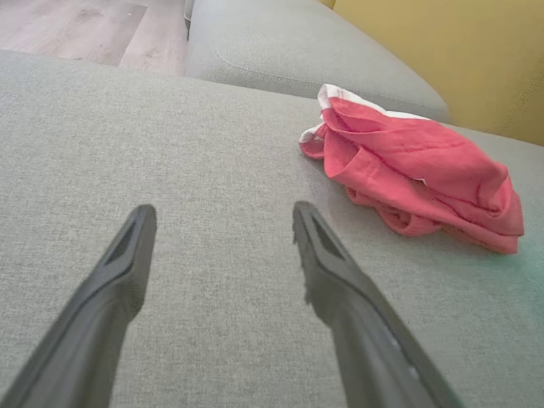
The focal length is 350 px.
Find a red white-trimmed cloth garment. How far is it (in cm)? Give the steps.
Location: (413, 172)
Edges: (395, 230), (435, 122)
Span in pixels = √((435 - 395)² + (230 - 122)²) = 115 px
Actual span ≈ 8.8 cm
Depth = focal length × actual span / span in pixels = 350 × 8.8 / 115 = 26.8 cm
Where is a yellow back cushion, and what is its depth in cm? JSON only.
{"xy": [538, 29], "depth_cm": 63.8}
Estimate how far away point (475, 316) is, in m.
0.232
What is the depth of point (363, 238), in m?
0.262
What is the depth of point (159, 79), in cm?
43.5
